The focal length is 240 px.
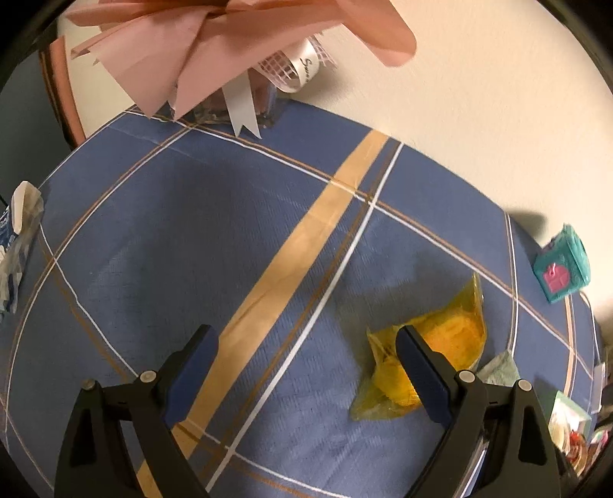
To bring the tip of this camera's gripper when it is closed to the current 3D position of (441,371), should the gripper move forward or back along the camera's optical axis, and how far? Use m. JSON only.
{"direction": "back", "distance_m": 0.061}

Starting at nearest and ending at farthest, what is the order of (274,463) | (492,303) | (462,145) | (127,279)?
(274,463) → (127,279) → (492,303) → (462,145)

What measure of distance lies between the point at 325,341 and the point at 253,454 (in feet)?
0.290

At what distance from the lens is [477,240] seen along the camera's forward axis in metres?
0.212

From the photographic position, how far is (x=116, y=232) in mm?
156

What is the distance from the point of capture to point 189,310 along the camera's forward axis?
14.0 centimetres

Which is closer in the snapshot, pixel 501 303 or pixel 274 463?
pixel 274 463

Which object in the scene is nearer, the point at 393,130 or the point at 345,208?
the point at 345,208

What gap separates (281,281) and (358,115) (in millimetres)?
268

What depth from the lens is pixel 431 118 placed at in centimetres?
23.4

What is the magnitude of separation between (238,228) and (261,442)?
15.1 centimetres

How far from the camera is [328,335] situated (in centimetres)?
14.7

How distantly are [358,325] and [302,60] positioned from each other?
20.2 centimetres

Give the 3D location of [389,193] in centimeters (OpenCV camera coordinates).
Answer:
(8.5, -7.0, 21.9)

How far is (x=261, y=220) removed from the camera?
0.594ft

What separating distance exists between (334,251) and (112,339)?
0.181 m

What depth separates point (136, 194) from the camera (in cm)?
17.8

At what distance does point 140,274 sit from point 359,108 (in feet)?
1.065

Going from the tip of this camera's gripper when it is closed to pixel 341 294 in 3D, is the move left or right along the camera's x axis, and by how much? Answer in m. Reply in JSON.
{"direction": "right", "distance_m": 0.025}

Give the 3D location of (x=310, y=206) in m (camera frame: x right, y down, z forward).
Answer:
(0.004, -0.048, 0.195)

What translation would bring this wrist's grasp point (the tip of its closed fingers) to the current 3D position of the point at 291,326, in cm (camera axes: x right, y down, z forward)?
(-0.8, 0.5, 1.6)

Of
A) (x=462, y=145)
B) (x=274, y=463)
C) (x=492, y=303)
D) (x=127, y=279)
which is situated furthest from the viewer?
(x=462, y=145)

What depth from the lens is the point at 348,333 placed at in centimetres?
14.9

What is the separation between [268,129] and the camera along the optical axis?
0.802ft

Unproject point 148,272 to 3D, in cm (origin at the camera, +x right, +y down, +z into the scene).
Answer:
(-11.6, 0.7, 14.6)

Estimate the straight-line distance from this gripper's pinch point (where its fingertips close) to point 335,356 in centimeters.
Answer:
3.3
